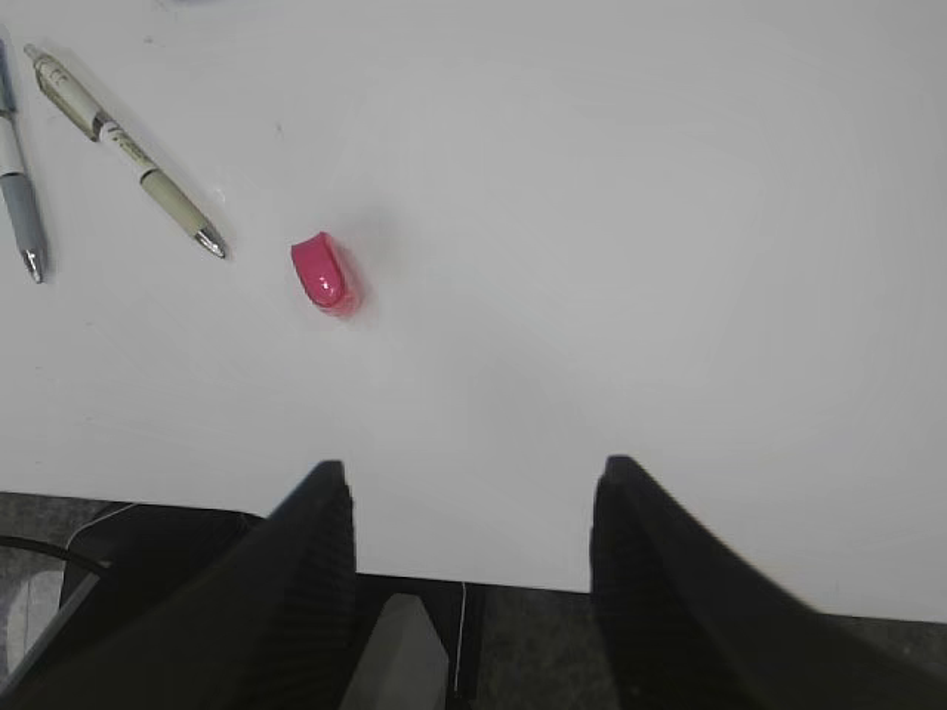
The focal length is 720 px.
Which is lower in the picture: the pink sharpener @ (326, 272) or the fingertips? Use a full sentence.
The fingertips are lower in the picture.

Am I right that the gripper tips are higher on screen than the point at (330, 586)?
Yes.

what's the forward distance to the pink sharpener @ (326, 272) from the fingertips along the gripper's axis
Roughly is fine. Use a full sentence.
The remaining forward travel before the fingers are even with the pink sharpener @ (326, 272) is 8 in.

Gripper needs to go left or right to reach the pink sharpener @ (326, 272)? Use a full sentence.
Relative to my fingers, the pink sharpener @ (326, 272) is on my left.

